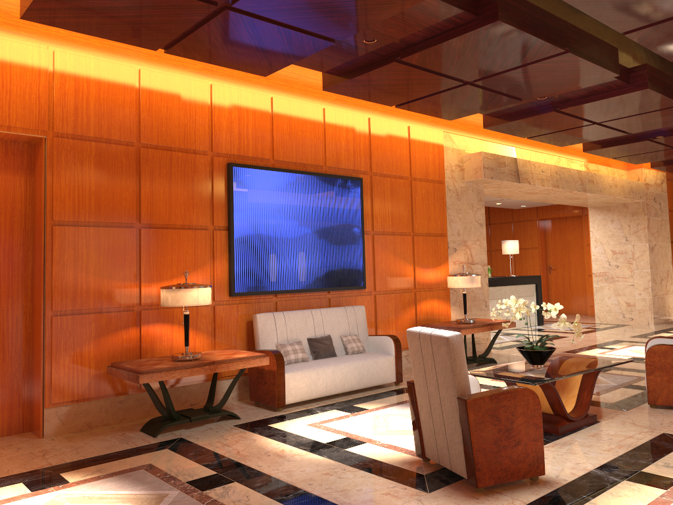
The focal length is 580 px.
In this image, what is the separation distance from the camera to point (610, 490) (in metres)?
3.50

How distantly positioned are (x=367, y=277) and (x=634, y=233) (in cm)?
844

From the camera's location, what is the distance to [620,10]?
14.6 ft

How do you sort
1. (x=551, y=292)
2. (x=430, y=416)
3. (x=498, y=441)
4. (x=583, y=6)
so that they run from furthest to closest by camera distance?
(x=551, y=292) → (x=583, y=6) → (x=430, y=416) → (x=498, y=441)

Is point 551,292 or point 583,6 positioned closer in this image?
point 583,6

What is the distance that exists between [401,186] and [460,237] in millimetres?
1529

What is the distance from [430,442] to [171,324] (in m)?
2.99

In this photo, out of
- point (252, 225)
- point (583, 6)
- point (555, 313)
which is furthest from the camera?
point (252, 225)

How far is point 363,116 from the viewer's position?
7.82 meters

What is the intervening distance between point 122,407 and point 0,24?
360 cm

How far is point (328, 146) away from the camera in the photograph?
24.2 feet

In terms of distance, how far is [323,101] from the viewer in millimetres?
7408

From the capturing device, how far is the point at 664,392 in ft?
17.7

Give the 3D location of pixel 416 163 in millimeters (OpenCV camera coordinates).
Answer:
(1161, -956, 8469)

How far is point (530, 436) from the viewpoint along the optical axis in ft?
12.0

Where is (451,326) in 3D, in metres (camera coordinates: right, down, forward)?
(1.50, 1.28, 7.64)

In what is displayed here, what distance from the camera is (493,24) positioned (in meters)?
4.61

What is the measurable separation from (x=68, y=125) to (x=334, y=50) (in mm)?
2527

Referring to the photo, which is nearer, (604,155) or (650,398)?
(650,398)

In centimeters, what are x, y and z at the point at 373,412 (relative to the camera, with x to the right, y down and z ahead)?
(36, 177, 561)

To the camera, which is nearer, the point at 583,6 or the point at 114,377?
the point at 583,6

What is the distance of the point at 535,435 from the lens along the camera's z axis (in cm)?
367

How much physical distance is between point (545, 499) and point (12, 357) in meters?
4.52
